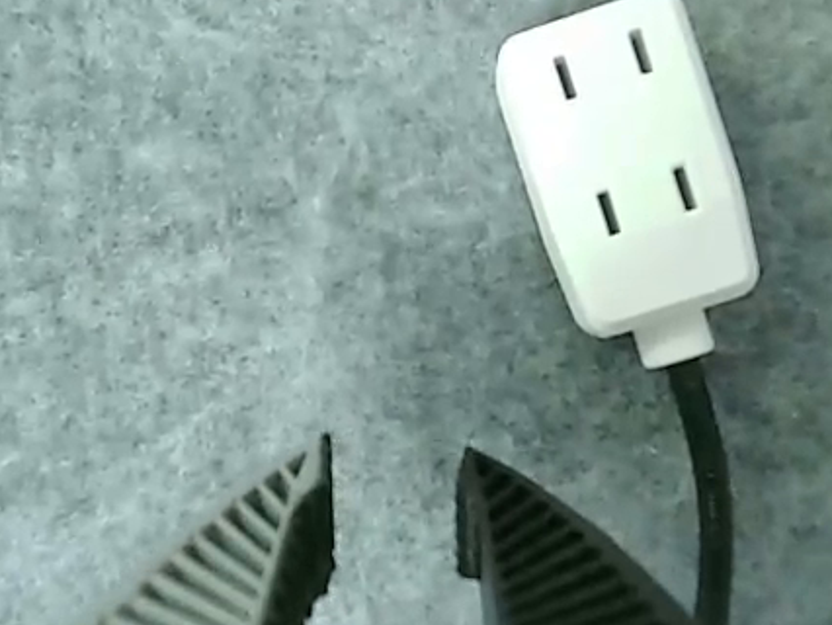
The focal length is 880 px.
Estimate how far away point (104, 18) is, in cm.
14.5
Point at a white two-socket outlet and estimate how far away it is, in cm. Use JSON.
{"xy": [604, 88], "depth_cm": 12.3}
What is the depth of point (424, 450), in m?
0.142
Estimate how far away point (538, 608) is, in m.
0.091
